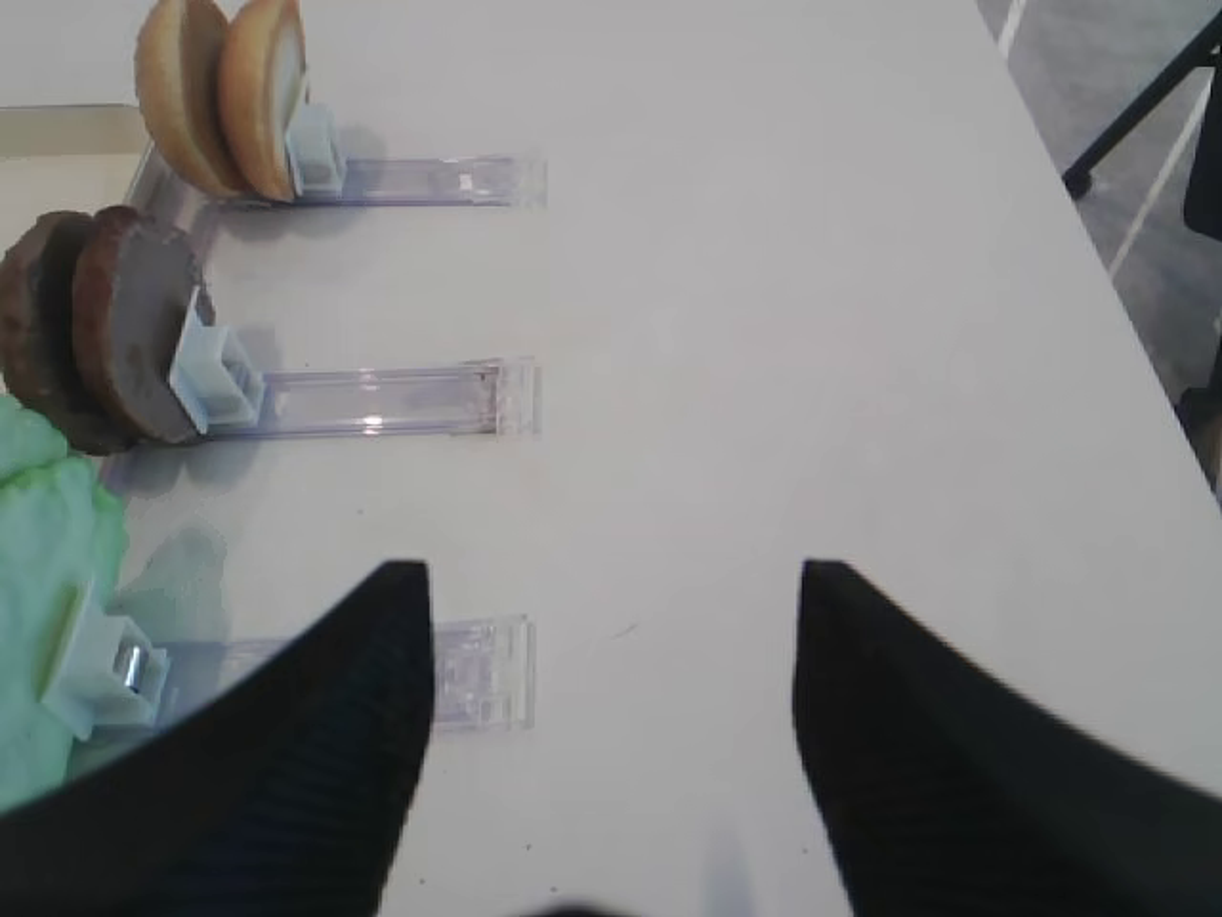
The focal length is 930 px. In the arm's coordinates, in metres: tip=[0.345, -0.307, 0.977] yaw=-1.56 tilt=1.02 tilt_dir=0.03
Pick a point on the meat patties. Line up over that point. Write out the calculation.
Meat patties: at (105, 325)
Spot straight below the gripper: (633, 914)
Gap right in the image ≈ -0.177 m
Gap up in the image ≈ 0.168 m
Image right, in the arm's axes = (cos(yaw), sin(yaw)) = (cos(-1.56), sin(-1.56)) = (0.011, -1.000)
Image up, in the arm's axes = (-sin(yaw), cos(yaw)) = (1.000, 0.011)
Move = gap right · image right + gap up · image up = -0.177 · (0.011, -1.000) + 0.168 · (1.000, 0.011) = (0.166, 0.179) m
Target = tip + move = (0.345, -0.307) + (0.166, 0.179) = (0.511, -0.128) m
Length of the move = √(0.166² + 0.179²) = 0.244 m
Lined up before the move (within 0.02 m)? 0.244 ≥ 0.02, so no
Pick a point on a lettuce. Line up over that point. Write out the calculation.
Lettuce: at (48, 575)
Spot straight below the gripper: (633, 914)
Gap right in the image ≈ -0.175 m
Gap up in the image ≈ 0.082 m
Image right, in the arm's axes = (cos(yaw), sin(yaw)) = (cos(-1.56), sin(-1.56)) = (0.011, -1.000)
Image up, in the arm's axes = (-sin(yaw), cos(yaw)) = (1.000, 0.011)
Move = gap right · image right + gap up · image up = -0.175 · (0.011, -1.000) + 0.082 · (1.000, 0.011) = (0.080, 0.176) m
Target = tip + move = (0.345, -0.307) + (0.080, 0.176) = (0.425, -0.131) m
Length of the move = √(0.080² + 0.176²) = 0.193 m
Lined up before the move (within 0.02 m)? 0.193 ≥ 0.02, so no
